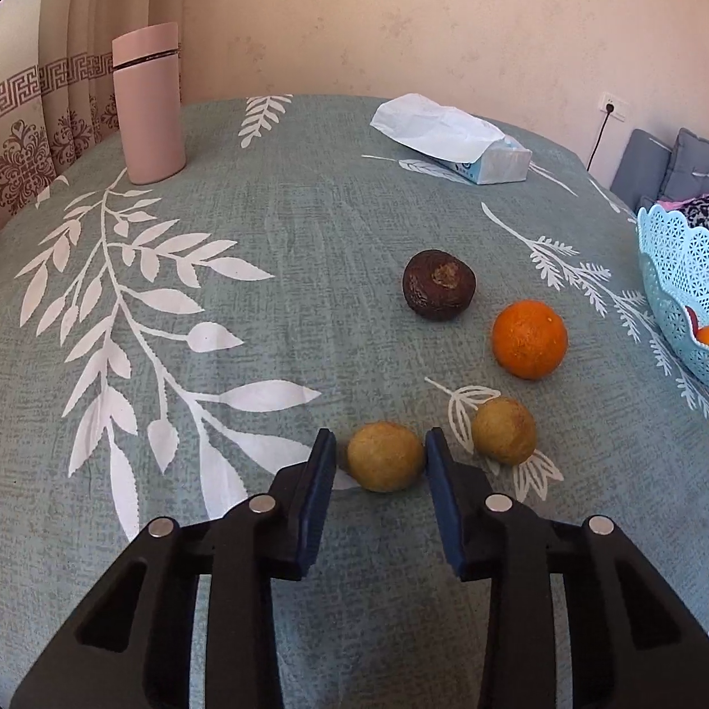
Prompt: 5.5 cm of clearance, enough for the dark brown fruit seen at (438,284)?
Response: Yes

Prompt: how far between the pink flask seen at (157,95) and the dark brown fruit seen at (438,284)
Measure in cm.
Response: 29.8 cm

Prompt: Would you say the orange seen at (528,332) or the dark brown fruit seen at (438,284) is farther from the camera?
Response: The dark brown fruit

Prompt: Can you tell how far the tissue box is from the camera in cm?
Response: 29.6 cm

